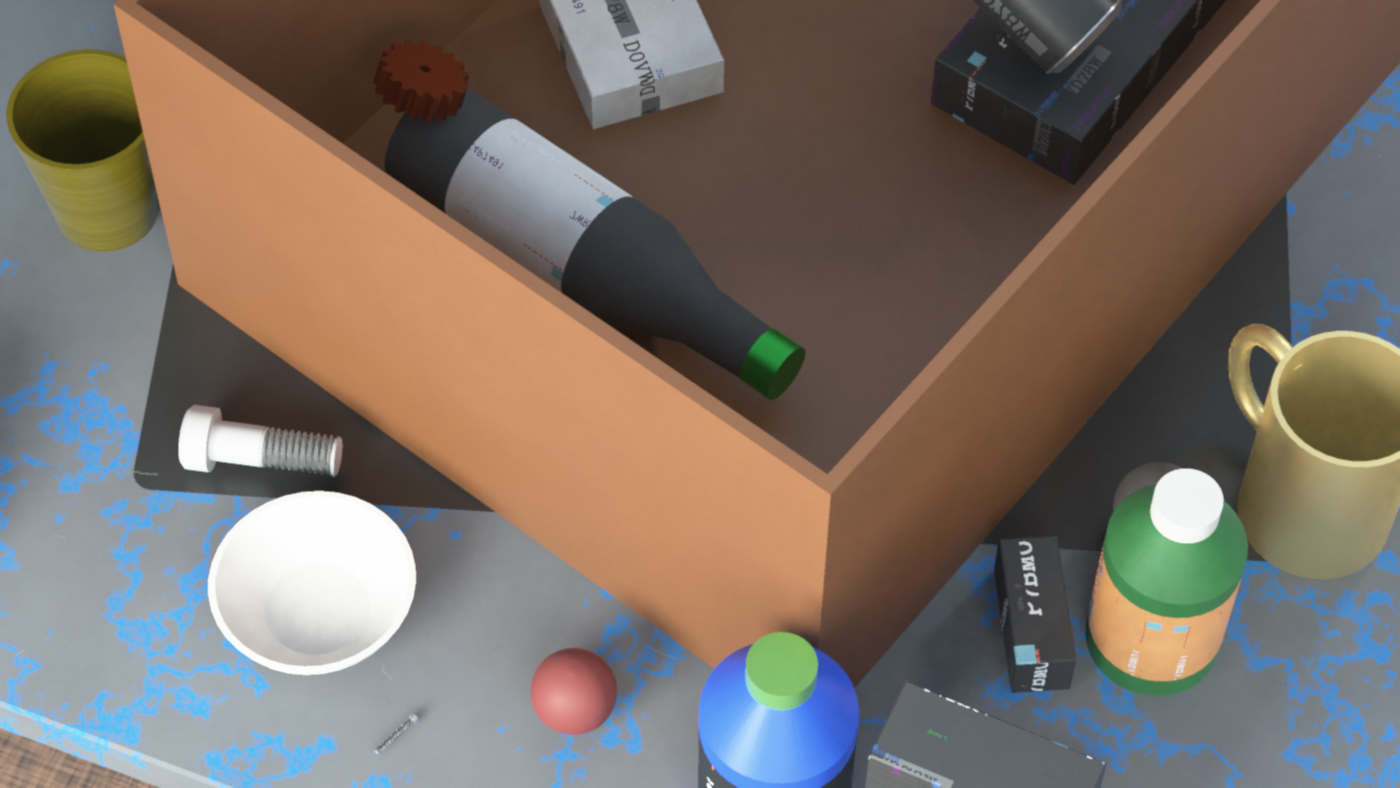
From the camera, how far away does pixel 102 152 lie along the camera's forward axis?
1641 mm

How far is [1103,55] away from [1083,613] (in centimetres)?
30.3

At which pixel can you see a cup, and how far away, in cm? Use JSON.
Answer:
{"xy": [85, 129], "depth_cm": 162.7}

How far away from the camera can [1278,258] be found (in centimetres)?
163.1

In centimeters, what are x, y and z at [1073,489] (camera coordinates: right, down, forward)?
(18.0, 4.6, 155.8)

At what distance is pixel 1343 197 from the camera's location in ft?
5.420

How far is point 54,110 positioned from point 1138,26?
0.549m

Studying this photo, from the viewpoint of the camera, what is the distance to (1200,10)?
5.514ft

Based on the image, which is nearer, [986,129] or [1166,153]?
[1166,153]

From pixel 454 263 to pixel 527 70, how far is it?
1.064ft

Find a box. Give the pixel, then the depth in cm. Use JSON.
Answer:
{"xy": [1034, 614], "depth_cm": 148.8}

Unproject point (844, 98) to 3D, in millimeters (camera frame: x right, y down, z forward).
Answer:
(75, -153, 1679)

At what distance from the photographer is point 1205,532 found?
55.42 inches

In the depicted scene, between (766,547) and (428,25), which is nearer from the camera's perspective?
(766,547)

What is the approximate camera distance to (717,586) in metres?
1.437

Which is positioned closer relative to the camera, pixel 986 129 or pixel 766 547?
pixel 766 547

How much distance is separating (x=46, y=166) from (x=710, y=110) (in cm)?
34.3

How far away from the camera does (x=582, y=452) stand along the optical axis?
1433mm

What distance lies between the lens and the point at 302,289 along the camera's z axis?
1516mm
